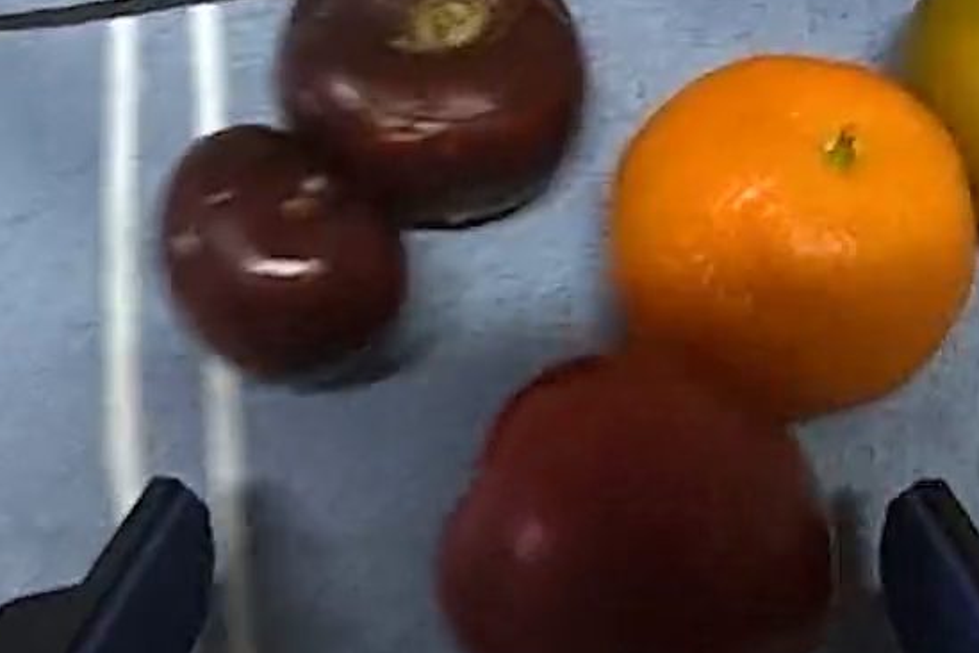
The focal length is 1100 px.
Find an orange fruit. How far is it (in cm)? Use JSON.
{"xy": [794, 225], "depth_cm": 11.2}
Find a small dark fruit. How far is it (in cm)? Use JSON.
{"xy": [428, 65], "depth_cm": 13.3}
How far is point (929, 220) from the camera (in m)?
0.116
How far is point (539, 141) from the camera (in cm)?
13.6
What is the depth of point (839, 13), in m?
0.159
